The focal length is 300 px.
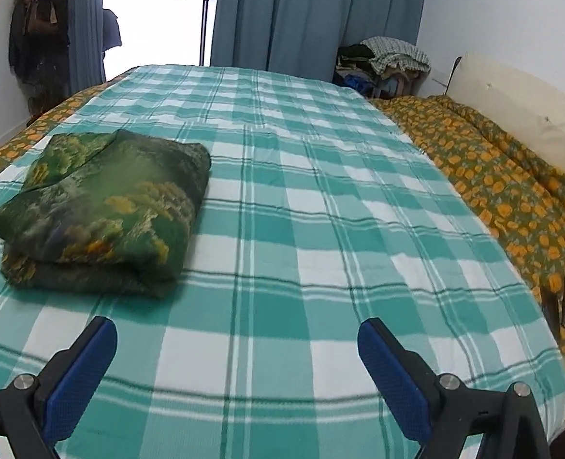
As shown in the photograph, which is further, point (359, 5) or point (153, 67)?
point (359, 5)

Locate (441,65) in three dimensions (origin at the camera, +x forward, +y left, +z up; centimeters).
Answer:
(182.5, -129.4, 124.4)

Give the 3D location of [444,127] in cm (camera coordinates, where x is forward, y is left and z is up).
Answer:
(111.0, -72.6, 43.4)

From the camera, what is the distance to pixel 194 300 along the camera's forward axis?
33.7 centimetres

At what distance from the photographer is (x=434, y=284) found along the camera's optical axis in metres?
0.457

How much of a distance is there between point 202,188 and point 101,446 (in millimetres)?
371

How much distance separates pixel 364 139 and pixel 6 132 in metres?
2.505

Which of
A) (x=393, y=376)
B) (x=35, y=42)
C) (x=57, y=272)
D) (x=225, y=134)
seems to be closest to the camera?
(x=393, y=376)

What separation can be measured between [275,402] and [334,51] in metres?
2.300

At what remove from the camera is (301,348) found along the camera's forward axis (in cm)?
31.9

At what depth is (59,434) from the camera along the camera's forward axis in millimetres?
51

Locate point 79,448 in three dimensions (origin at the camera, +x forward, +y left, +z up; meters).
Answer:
(0.165, 0.172, -0.202)

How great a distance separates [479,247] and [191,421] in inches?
26.18

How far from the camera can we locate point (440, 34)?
70.12 inches

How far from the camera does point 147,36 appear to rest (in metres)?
2.107

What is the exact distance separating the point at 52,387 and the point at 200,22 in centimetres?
274.8

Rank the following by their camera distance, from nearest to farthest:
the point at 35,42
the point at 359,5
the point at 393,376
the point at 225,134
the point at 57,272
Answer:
the point at 393,376 < the point at 57,272 < the point at 225,134 < the point at 35,42 < the point at 359,5

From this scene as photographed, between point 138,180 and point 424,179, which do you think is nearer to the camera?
point 138,180

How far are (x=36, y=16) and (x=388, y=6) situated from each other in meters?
2.716

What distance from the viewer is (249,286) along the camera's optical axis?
0.374 metres

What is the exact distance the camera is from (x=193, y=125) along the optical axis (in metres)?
0.763

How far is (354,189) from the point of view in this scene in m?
0.650

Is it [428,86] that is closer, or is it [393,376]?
[393,376]
